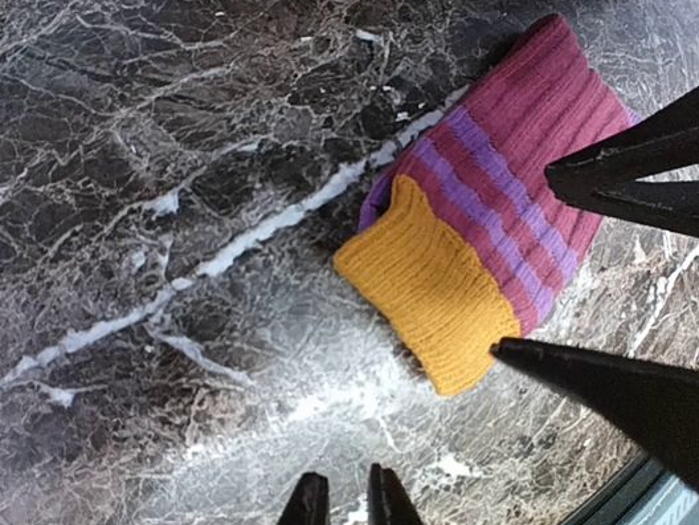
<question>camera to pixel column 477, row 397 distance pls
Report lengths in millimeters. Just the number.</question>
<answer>179</answer>
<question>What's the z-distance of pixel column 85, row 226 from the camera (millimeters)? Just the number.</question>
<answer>123</answer>
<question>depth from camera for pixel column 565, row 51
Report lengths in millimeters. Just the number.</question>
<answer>168</answer>
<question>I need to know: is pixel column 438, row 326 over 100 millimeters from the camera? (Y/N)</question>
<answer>Y</answer>
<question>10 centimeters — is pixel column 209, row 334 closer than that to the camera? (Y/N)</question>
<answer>N</answer>
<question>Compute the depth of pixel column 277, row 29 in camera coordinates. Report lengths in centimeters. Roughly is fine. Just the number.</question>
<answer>14</answer>
